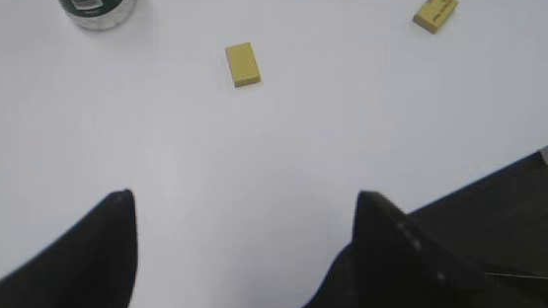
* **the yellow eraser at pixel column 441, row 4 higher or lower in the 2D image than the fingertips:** higher
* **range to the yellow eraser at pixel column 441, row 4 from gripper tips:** 34.0 cm
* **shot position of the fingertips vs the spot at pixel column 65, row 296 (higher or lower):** higher
